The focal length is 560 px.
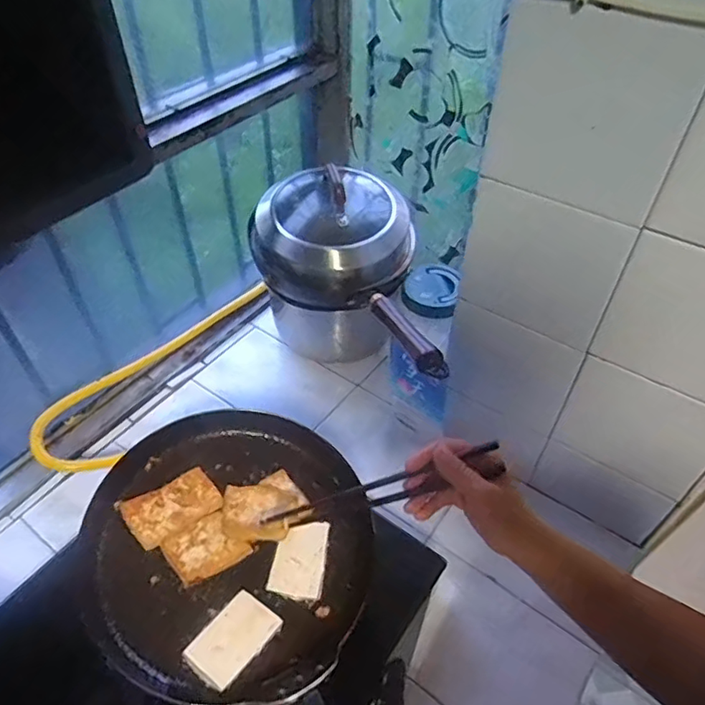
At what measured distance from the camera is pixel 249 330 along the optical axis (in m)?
0.950

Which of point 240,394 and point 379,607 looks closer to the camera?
point 379,607

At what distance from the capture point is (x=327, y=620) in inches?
22.25

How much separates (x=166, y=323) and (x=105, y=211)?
8.82 inches

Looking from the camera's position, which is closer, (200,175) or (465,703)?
(465,703)

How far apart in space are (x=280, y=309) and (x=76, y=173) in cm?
37.4

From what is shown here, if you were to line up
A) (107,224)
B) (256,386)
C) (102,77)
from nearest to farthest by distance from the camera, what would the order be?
(102,77), (107,224), (256,386)

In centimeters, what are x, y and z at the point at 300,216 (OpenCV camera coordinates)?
(-8.0, -20.7, 84.5)

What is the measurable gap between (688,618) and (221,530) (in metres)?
0.422

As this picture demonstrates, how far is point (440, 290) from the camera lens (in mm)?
798

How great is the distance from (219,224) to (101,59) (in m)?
0.408

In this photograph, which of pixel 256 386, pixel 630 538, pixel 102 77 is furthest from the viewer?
pixel 256 386

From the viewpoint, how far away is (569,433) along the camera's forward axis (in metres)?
0.661

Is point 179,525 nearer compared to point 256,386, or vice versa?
point 179,525

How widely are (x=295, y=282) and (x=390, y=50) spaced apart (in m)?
0.365

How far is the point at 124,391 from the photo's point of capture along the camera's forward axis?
0.851 m

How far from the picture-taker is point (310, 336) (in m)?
0.889

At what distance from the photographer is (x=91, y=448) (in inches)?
31.00

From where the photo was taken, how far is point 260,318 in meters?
0.965

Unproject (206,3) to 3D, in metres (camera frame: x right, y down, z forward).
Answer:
(-0.197, -0.472, 0.749)

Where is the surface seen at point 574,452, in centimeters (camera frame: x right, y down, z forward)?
(27.0, 12.1, 67.6)

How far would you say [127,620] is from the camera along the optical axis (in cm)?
52.1

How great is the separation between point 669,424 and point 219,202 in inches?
29.22
